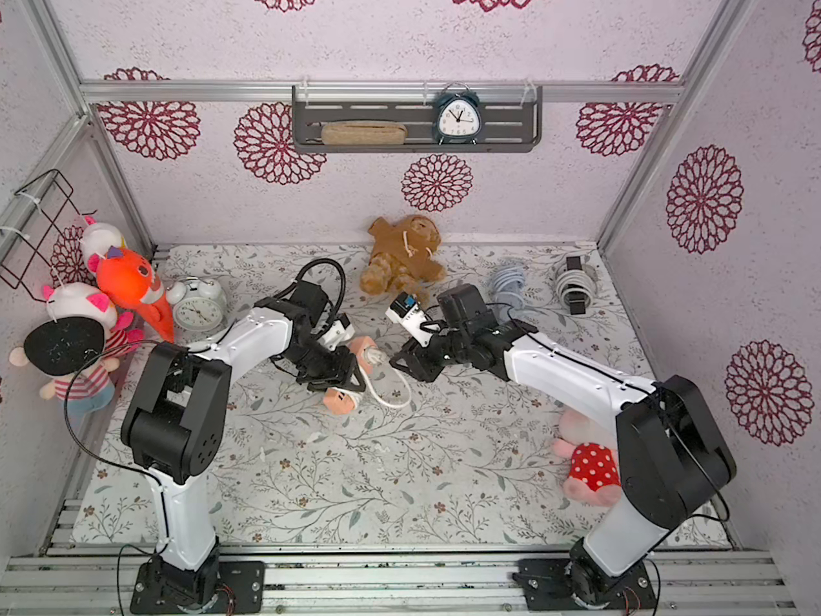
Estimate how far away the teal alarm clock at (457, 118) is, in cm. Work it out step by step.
Opposite edges: (457, 92), (457, 143)
Actual size ≈ 9.6 cm
Apparent size = 143 − 92 = 51 px
Focal length ≈ 480 px
Distance = focal length × actual size ÷ apparent size = 480 × 9.6 ÷ 51 = 90.4 cm
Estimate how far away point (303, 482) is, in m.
0.864
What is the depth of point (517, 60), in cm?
92.3
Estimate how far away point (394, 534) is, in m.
0.809
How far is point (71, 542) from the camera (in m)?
0.807
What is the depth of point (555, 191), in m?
1.171
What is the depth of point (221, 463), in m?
0.887
